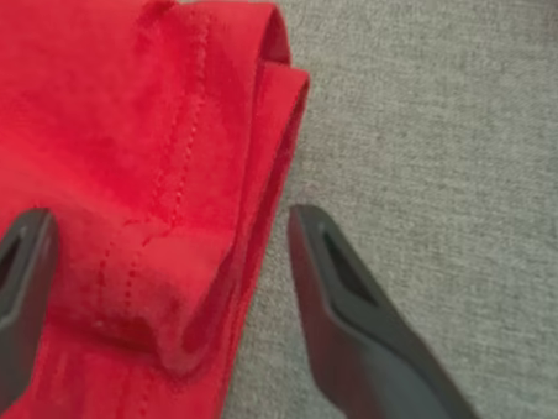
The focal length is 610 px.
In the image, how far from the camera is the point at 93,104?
0.422 ft

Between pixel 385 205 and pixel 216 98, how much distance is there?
4.7 centimetres

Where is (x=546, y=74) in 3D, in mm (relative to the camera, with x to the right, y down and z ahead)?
(69, -36, 176)

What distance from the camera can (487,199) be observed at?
0.154 meters

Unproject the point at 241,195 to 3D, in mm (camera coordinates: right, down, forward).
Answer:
(-8, -3, 124)

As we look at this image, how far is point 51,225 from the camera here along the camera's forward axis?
99 mm

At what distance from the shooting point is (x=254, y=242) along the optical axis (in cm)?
13.3

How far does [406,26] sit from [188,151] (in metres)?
0.084

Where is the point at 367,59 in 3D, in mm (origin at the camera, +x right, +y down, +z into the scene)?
(23, -40, 170)

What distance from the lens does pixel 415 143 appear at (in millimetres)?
158

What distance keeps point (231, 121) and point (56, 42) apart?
45 mm

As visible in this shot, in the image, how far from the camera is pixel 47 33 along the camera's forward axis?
0.131 meters

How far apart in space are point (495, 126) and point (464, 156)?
1.3cm

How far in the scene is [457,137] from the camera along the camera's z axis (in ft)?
0.529

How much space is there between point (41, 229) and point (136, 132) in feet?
0.131

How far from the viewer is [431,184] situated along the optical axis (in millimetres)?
153

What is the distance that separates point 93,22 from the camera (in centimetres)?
13.1
